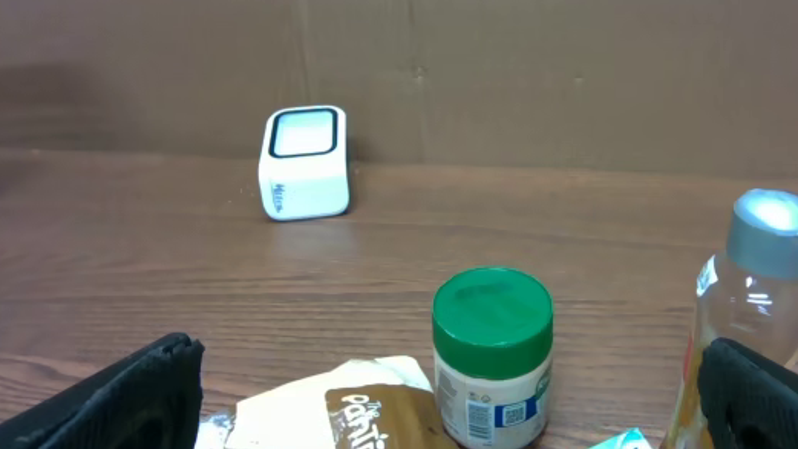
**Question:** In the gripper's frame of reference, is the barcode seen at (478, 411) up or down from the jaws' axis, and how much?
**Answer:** 14.0 centimeters down

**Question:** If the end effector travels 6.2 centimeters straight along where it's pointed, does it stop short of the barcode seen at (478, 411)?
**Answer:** yes

